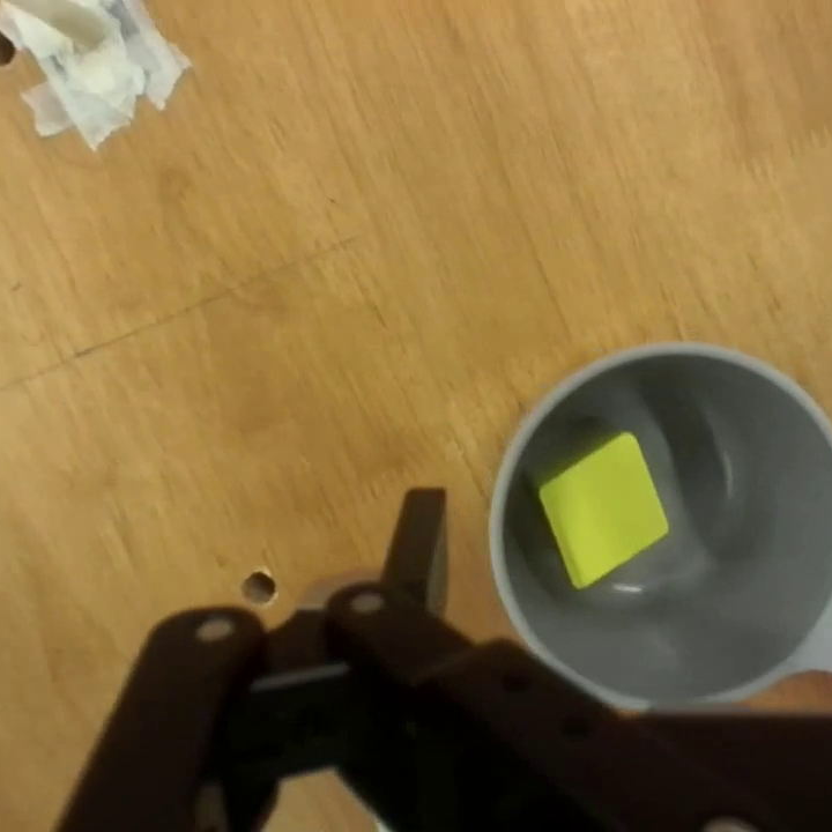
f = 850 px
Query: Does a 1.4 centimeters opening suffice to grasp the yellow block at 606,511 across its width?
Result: no
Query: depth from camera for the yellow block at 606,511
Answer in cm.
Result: 22.8 centimeters
